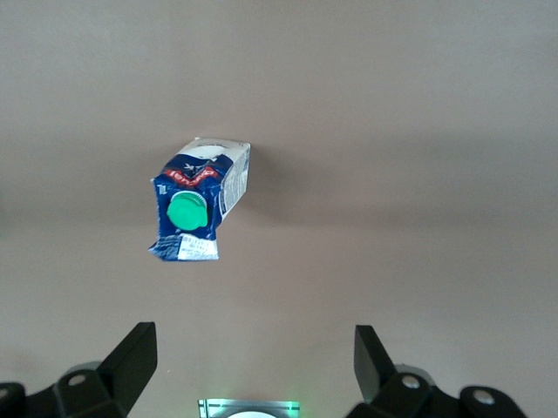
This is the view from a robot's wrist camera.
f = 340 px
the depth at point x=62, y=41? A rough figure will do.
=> approx. 412 millimeters
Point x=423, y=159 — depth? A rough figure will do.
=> approx. 454 millimeters
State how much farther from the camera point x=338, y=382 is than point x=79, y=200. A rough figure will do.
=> approx. 124 millimeters
